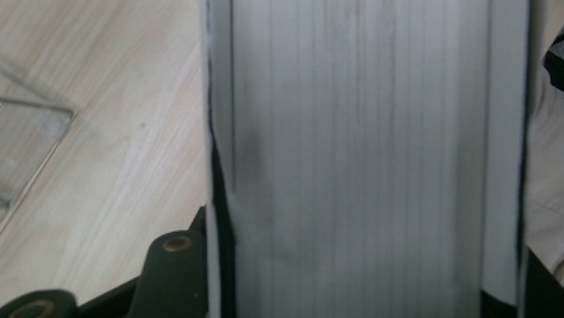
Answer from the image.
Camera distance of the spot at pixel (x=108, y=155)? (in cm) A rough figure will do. 24cm
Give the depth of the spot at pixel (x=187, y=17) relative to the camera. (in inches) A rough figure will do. 10in
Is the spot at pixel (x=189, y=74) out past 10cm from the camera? Yes
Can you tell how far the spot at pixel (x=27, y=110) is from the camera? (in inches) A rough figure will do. 9in
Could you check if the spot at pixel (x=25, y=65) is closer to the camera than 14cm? No
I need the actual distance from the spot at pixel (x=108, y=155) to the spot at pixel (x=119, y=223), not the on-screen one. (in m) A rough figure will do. 0.05m
